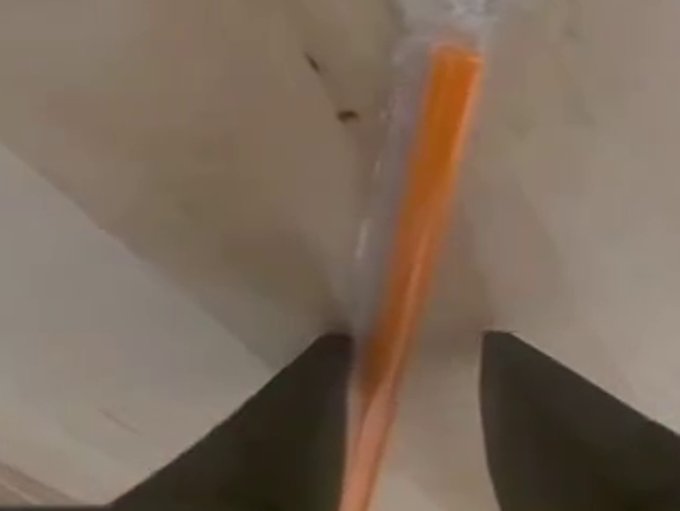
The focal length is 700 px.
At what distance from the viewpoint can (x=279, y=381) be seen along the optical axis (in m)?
0.09

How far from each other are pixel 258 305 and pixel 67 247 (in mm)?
25

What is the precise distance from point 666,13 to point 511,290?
0.04m

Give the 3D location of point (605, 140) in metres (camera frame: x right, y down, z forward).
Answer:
(0.033, -0.014, 0.086)

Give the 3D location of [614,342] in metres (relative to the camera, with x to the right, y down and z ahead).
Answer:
(0.042, 0.013, 0.107)

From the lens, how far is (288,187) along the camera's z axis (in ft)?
0.27

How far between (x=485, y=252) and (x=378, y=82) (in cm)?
2.9

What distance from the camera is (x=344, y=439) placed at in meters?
0.09

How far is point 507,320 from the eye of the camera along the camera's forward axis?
10.1 cm

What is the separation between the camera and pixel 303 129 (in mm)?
80

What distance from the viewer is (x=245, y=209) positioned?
0.08 meters

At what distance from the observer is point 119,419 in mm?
100

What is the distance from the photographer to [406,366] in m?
0.10

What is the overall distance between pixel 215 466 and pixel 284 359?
34 millimetres

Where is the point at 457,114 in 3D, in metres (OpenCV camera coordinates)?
(0.014, -0.017, 0.082)

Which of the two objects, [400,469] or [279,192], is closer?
[279,192]

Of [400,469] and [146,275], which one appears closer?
[146,275]

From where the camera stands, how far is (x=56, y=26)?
0.229ft

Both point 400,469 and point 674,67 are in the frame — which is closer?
point 674,67

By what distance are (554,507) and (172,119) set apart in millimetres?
60

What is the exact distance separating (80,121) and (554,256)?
2.47 inches
